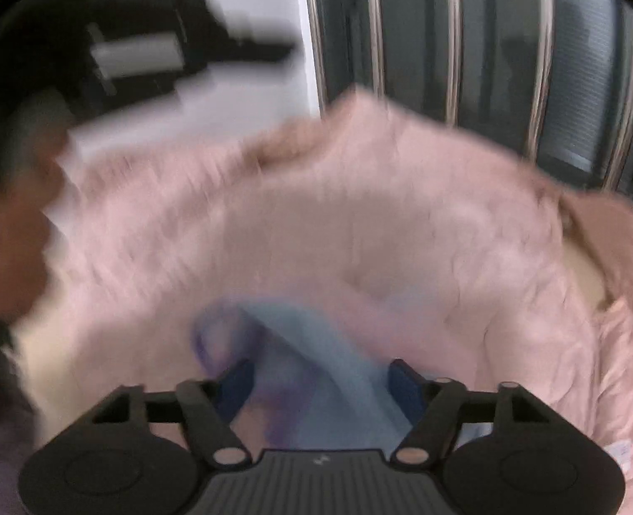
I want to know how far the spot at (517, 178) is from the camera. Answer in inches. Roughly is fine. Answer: 14 in.
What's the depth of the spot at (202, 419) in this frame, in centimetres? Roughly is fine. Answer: 7 cm.
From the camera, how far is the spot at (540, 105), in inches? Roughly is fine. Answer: 12 in.
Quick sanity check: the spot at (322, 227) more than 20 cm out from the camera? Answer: Yes.
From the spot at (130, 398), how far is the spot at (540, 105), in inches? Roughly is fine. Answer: 20 in.
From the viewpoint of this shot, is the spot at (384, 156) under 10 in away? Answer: No.
